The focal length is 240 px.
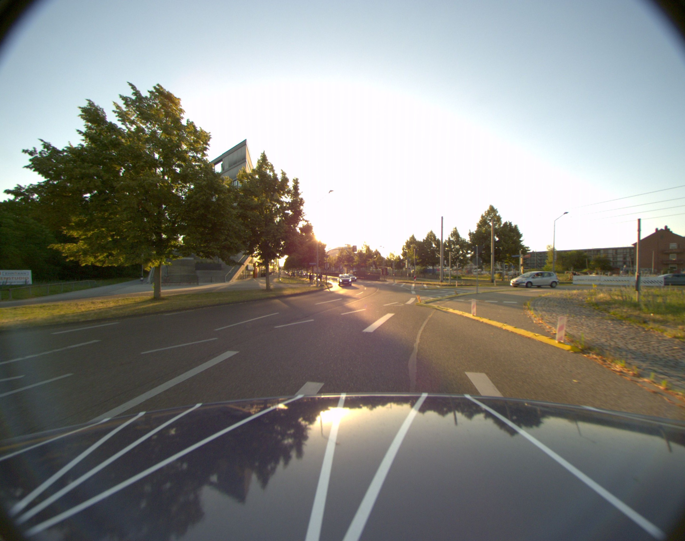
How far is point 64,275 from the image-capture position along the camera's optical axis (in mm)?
43476

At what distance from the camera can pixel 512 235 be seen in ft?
145

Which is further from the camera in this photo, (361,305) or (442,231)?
(442,231)

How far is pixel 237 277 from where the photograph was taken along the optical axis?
42637 millimetres

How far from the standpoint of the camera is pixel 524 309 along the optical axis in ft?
31.8

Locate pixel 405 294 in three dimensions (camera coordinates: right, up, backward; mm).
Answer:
(4370, -1558, -17169)

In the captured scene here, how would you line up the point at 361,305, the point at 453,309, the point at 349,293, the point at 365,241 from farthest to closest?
the point at 365,241
the point at 349,293
the point at 361,305
the point at 453,309

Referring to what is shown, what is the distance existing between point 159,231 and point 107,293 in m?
11.1

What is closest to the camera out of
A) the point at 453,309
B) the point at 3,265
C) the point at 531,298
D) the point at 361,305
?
the point at 453,309

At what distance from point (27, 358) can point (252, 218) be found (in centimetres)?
1480

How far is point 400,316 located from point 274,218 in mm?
15323

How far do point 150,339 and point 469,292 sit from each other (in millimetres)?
18532

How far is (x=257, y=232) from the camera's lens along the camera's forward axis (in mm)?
20180

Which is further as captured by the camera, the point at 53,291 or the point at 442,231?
the point at 442,231

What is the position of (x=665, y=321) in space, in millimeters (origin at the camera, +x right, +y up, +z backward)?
(8134, -1232, -6081)

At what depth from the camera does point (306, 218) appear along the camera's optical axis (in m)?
23.0

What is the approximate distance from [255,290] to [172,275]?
806 inches

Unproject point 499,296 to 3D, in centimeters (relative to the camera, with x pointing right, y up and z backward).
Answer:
(957, -143, -1475)

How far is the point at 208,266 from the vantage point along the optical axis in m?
41.2

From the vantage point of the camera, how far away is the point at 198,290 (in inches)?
905

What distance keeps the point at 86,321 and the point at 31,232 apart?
4201 centimetres

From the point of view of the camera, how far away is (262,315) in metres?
9.65

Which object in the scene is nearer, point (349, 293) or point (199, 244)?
point (199, 244)
